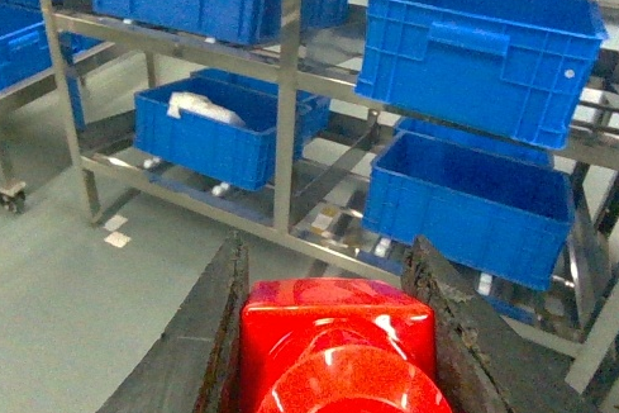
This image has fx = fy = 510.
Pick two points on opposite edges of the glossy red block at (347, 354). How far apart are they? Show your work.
Physical size ~ 3.0 cm
Opposite edges: (242, 354), (434, 354)
Size in pixels = 434 - 242 = 192 px
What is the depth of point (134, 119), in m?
1.632
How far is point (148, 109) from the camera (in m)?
1.387
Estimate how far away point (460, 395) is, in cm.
7.2
